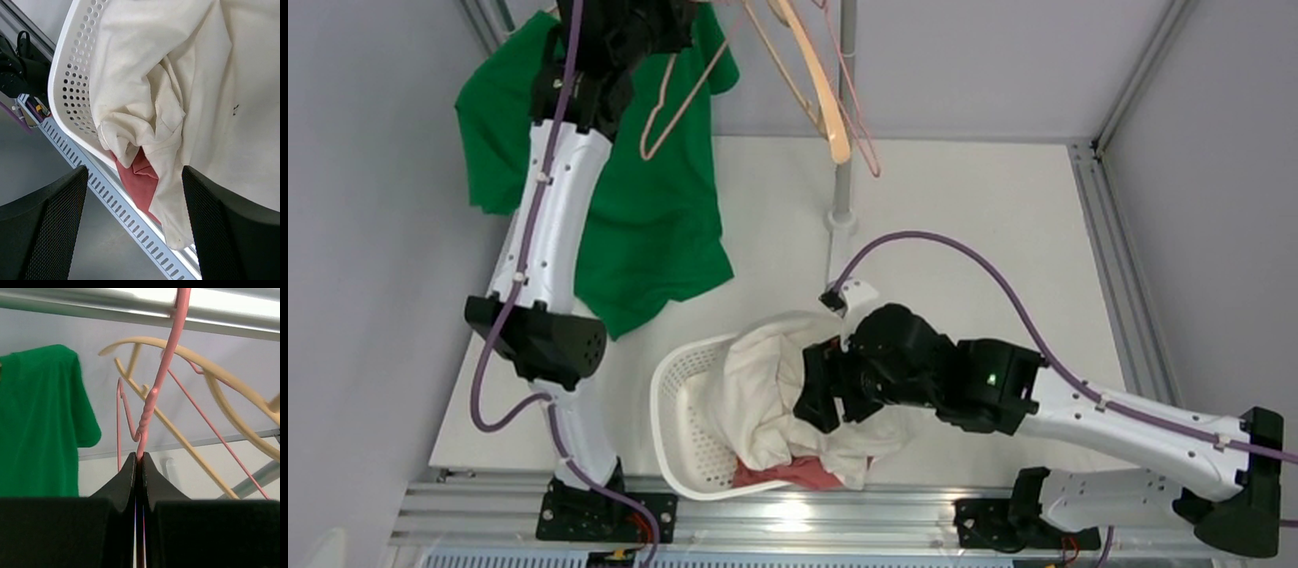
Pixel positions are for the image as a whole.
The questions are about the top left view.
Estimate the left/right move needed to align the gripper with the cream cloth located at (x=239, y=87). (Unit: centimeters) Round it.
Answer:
right by 8 centimeters
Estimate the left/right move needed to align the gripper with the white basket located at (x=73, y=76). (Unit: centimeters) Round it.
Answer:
left by 10 centimeters
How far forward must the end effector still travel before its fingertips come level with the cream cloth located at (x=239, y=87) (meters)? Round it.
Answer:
roughly 0.05 meters
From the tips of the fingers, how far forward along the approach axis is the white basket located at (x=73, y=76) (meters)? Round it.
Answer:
roughly 0.22 meters
